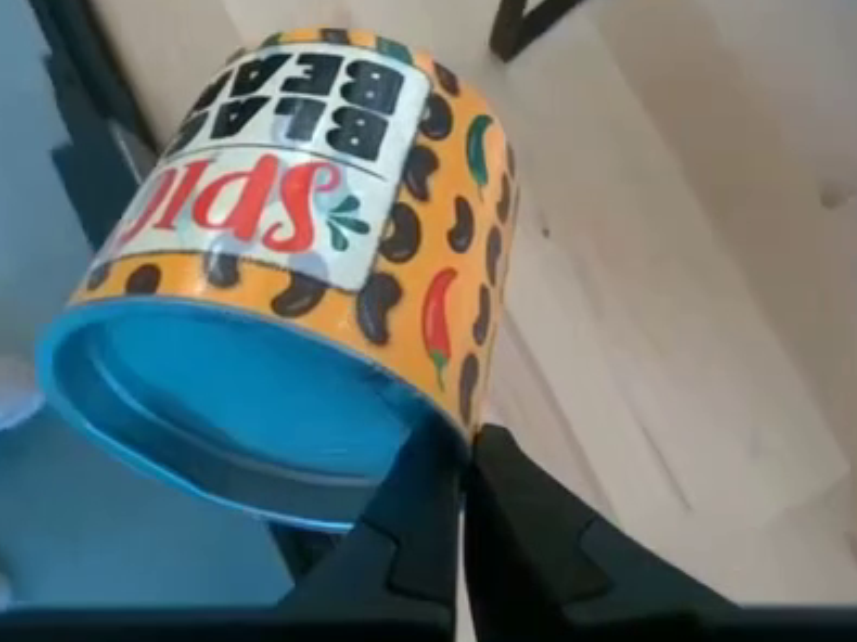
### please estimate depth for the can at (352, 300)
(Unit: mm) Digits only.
87

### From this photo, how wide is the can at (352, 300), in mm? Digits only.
58

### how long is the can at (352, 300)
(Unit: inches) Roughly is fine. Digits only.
3

